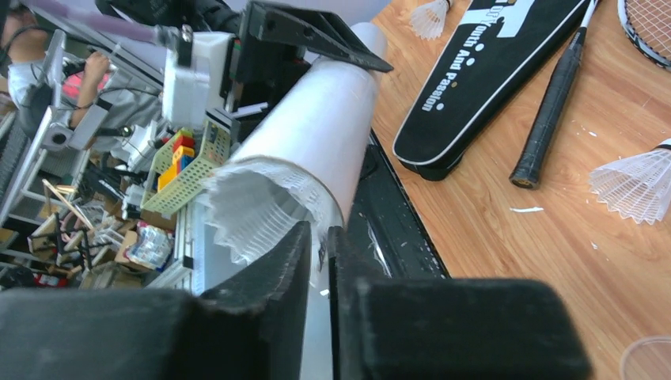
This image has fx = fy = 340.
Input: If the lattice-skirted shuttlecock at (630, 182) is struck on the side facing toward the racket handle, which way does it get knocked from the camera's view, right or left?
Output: right
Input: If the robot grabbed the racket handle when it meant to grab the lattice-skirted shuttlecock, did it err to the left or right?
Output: left
